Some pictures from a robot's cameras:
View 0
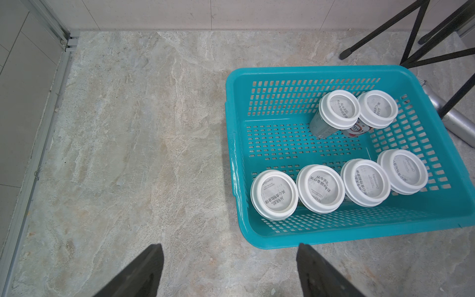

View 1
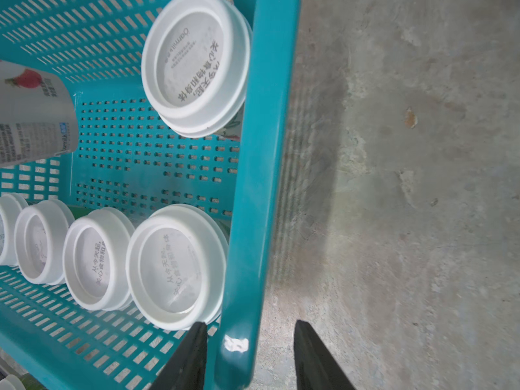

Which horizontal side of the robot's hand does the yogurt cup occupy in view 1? left
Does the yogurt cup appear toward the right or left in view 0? right
